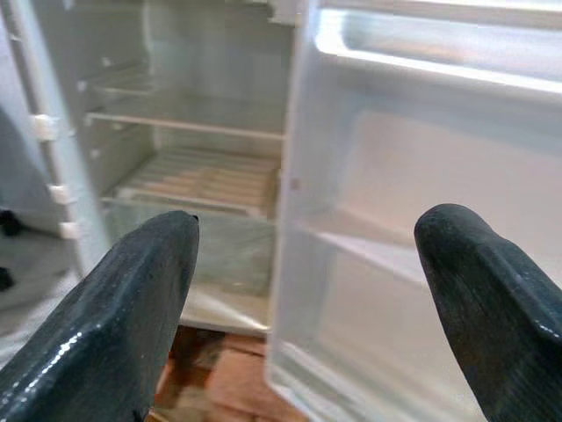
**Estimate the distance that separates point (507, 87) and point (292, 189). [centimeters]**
roughly 21.2 cm

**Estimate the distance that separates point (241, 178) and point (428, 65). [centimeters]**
roughly 55.0 cm

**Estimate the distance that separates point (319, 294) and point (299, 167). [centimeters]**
roughly 16.8 cm

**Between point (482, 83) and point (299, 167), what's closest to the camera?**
point (482, 83)

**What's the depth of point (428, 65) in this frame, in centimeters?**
roughly 27.7 cm

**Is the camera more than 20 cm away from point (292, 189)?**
yes

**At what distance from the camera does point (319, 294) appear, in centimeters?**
roughly 44.3 cm

